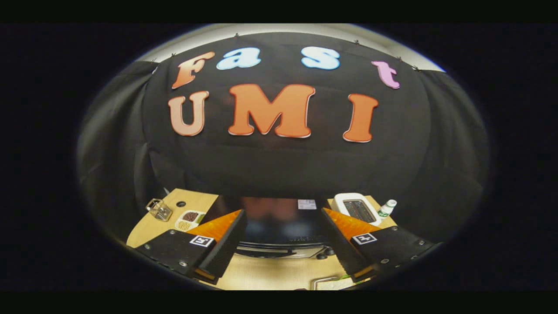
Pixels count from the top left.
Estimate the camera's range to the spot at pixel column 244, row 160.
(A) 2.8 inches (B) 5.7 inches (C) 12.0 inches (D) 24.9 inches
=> (D) 24.9 inches
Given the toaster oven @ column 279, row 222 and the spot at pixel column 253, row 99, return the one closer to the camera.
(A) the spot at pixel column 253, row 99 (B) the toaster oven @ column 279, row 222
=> (B) the toaster oven @ column 279, row 222
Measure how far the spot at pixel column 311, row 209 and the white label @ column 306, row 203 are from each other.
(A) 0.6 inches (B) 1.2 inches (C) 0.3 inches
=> (B) 1.2 inches
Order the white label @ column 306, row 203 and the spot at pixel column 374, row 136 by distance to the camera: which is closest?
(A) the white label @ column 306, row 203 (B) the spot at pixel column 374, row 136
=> (A) the white label @ column 306, row 203
